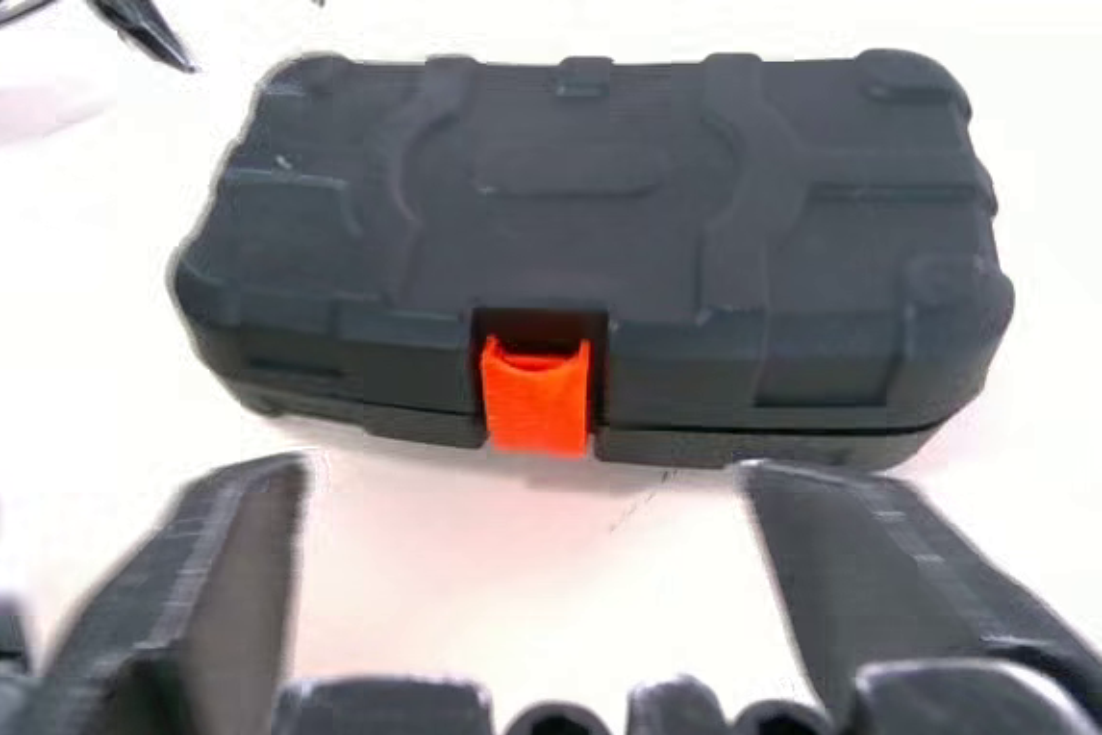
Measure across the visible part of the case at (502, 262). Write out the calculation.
Real span ≈ 21.2 cm
Opposite edges: (173, 266), (996, 257)
Span in pixels = √((996 − 173)² + (266 − 257)²) = 823 px
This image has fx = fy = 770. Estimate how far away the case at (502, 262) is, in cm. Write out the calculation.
Depth = focal length × real span / span in pixels = 770 × 21.2 / 823 = 19.8 cm
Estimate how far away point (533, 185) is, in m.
0.205
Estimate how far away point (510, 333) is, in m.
0.187
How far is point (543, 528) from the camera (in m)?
0.214
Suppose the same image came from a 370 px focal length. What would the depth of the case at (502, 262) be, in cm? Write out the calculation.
Depth = focal length × real span / span in pixels = 370 × 21.2 / 823 = 9.5 cm
